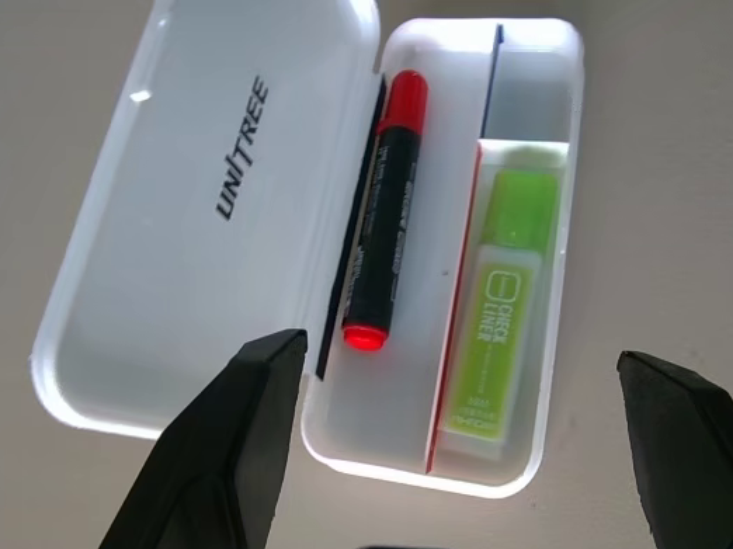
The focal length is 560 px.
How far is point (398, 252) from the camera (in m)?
0.22
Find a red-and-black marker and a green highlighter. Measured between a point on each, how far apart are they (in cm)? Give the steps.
Red-and-black marker: pixel (379, 249), depth ≈ 21.7 cm
Green highlighter: pixel (486, 364), depth ≈ 19.8 cm
Gap across the image ≈ 5.9 cm
Depth gap = 21.7 − 19.8 = 1.9 cm
Total distance = √(gap across the image² + depth gap²) = √(5.9² + 1.9²) = 6.2 cm
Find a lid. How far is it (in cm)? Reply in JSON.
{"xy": [205, 249], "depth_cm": 17.8}
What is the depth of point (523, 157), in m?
0.22
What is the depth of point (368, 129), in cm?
23.7
